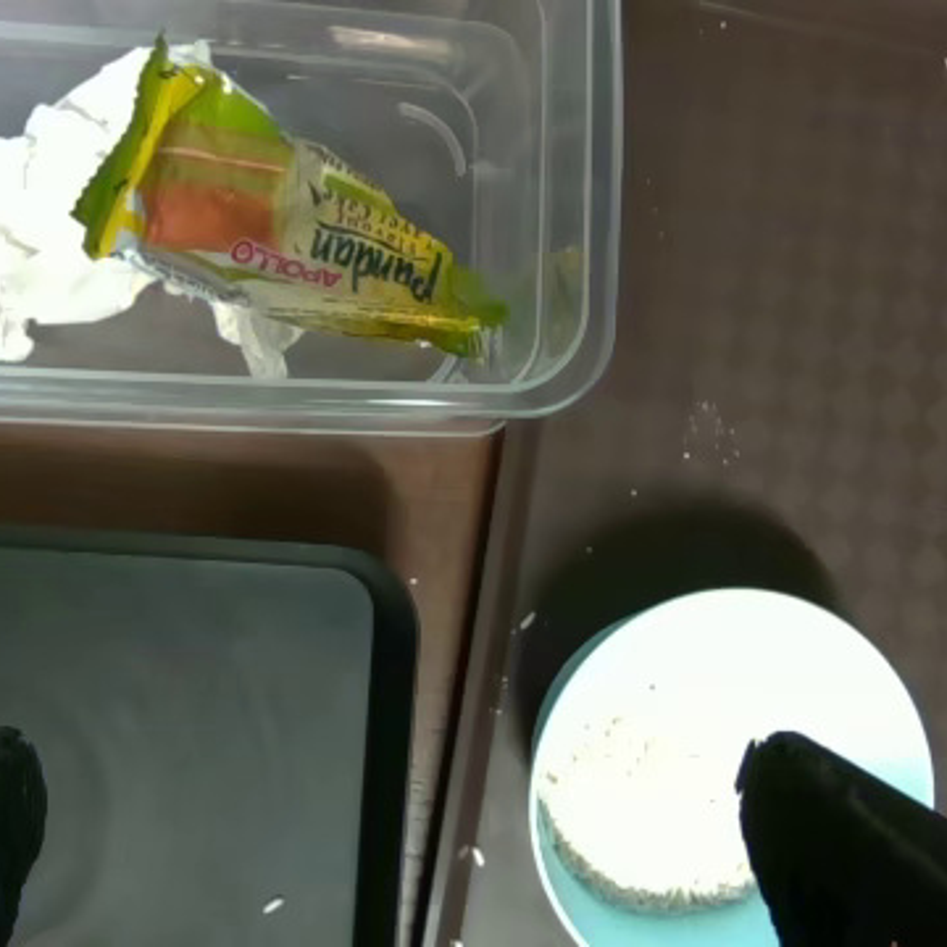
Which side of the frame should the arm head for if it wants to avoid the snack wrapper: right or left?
Right
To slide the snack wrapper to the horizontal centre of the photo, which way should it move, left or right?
Right
